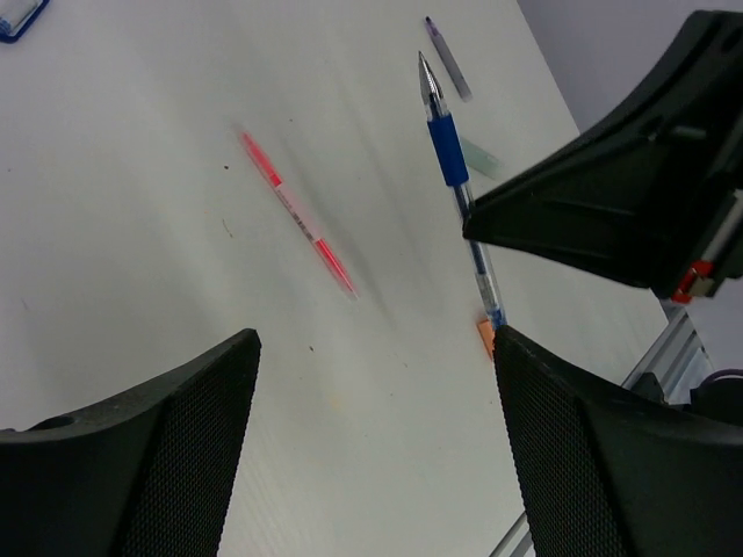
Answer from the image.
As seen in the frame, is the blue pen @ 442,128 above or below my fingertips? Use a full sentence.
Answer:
In the frame, the blue pen @ 442,128 is above the fingertips.
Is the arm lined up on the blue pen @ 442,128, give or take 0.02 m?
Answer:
No.
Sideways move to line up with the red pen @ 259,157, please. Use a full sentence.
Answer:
Relative to the jaws, the side-to-side position of the red pen @ 259,157 is 0.083 m to the left.
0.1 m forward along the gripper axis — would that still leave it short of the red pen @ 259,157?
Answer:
Yes.
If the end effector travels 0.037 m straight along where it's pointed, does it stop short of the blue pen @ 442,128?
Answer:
Yes.
